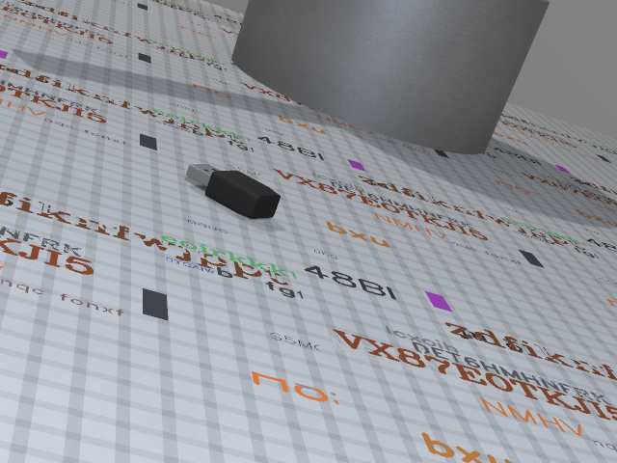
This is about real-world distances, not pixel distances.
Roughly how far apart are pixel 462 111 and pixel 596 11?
324.1 cm

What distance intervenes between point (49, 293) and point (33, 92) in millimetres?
209

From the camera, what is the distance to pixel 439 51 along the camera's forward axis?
2.239 feet

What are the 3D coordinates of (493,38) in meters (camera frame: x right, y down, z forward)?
(0.101, -0.106, 0.693)

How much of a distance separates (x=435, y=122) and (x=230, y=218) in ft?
0.914

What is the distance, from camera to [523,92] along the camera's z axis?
12.859 ft

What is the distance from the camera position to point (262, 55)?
28.07 inches

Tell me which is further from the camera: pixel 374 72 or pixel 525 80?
pixel 525 80

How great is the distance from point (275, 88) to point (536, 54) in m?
3.296

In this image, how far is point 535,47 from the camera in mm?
3888

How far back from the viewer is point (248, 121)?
607 mm

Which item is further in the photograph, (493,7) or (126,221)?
(493,7)

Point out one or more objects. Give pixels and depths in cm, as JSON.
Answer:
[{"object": "USB stick", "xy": [236, 191], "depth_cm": 45.2}]

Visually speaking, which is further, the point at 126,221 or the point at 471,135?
the point at 471,135

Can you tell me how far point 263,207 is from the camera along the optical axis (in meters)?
0.454

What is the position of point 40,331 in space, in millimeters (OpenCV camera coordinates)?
(-64, 24, 302)

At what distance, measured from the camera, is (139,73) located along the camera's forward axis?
623 mm

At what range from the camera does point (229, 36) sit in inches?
32.96
